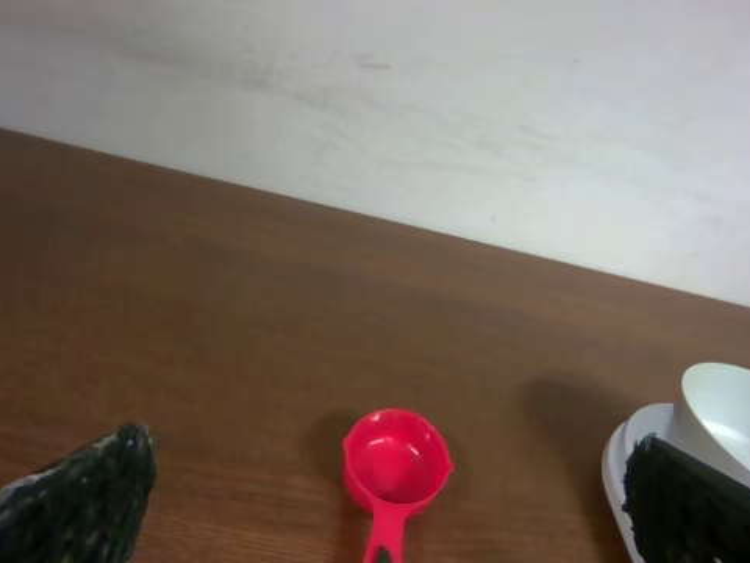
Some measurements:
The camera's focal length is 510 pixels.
Does the robot need to move its hand up or down, as its camera sees things, to point at the red scoop near (x=396, y=468)? Format: JSON
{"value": "down"}
What is the depth value of the red scoop near (x=396, y=468)? In cm, please. Roughly is fine. Format: JSON
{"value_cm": 30}
